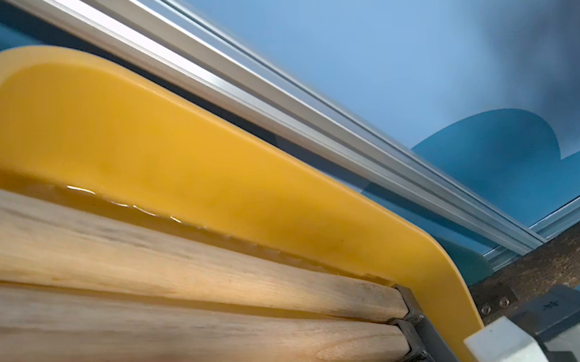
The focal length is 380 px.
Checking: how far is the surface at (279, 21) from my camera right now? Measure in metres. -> 0.281 metres
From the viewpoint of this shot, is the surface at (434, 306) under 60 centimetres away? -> yep
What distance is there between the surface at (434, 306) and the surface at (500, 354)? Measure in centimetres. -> 19.0 centimetres
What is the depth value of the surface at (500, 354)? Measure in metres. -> 0.129 metres
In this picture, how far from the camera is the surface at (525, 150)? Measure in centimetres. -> 45.8 centimetres
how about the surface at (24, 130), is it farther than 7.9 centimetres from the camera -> yep
